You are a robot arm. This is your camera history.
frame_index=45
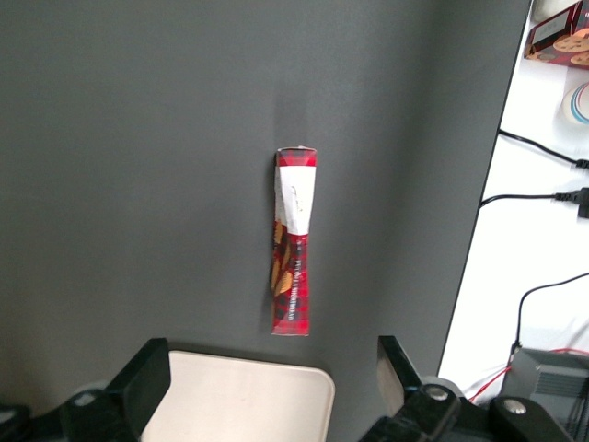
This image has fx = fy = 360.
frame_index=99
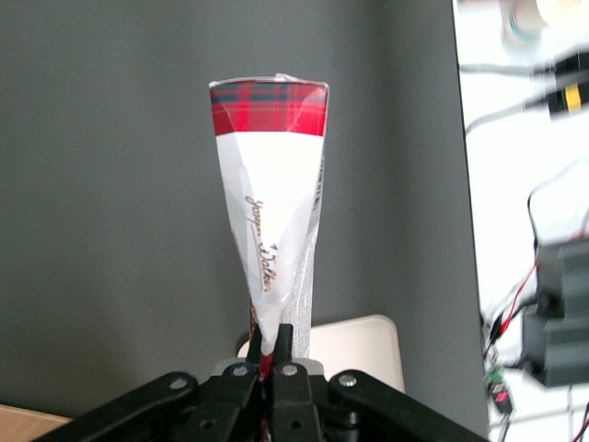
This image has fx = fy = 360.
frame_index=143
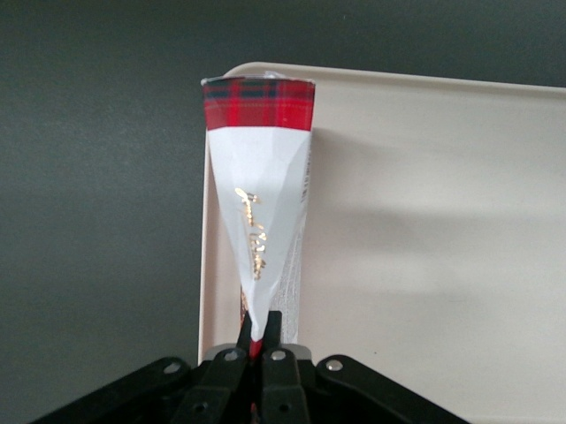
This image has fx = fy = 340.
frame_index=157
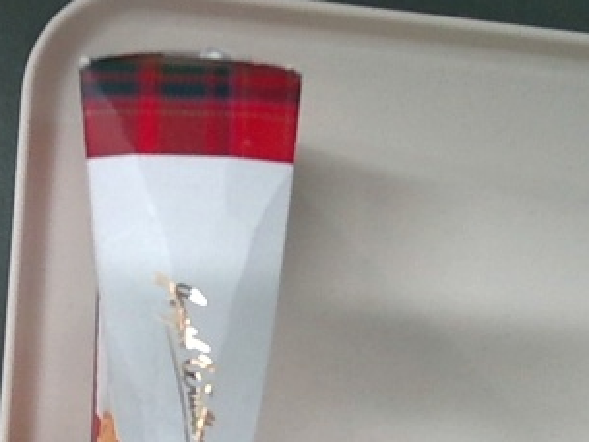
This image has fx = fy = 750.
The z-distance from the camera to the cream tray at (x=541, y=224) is 25.9 centimeters.
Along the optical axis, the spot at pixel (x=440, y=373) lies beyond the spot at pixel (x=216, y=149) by 11.9 centimeters.
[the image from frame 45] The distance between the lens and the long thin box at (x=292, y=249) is 39.1 centimeters.
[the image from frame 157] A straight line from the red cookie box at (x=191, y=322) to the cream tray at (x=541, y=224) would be 16.4 centimeters long.
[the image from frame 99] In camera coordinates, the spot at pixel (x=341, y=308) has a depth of 59.7 centimeters.
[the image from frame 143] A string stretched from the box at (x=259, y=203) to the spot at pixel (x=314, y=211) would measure 13.0 centimeters.
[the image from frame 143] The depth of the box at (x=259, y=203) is 12.6 centimeters.
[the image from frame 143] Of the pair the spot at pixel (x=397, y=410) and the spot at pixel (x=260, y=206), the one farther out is the spot at pixel (x=260, y=206).
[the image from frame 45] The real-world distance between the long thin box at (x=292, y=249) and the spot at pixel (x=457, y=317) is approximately 30.1 centimeters.
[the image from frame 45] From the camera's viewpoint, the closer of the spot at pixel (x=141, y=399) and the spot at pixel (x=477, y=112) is the spot at pixel (x=141, y=399).
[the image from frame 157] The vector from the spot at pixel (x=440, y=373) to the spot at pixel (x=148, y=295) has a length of 14.8 centimeters.
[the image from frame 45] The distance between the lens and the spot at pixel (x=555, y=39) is 42.7 centimeters.
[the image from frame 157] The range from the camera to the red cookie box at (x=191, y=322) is 12.9 centimeters.
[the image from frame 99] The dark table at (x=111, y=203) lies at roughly 54.7 centimeters from the camera.
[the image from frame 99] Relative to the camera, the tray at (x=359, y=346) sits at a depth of 60.6 centimeters.
